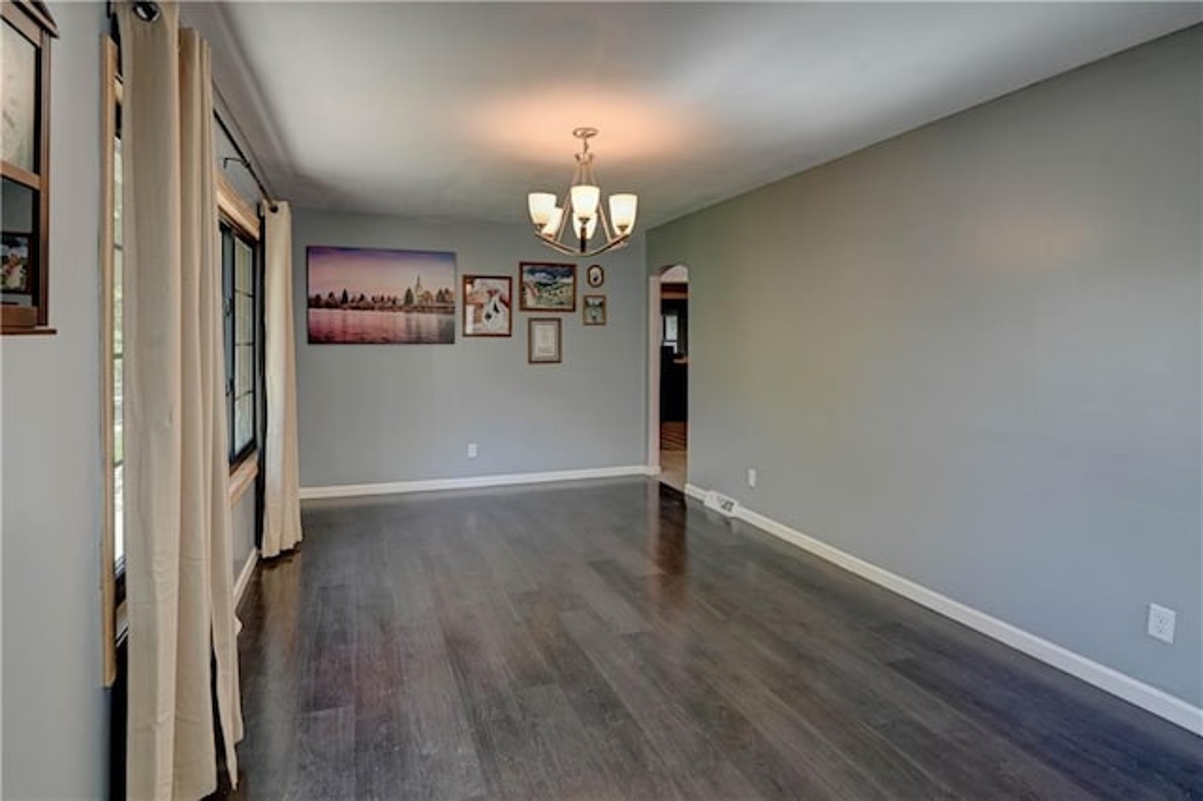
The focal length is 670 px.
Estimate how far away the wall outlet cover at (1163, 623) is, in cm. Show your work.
Edges: (1161, 605), (1161, 641)
Actual span ~ 13.8 cm
Apparent span = 641 - 605 = 36 px
Distance from the camera = focal length * actual span / apparent span = 670 * 13.8 / 36 = 256.8 cm
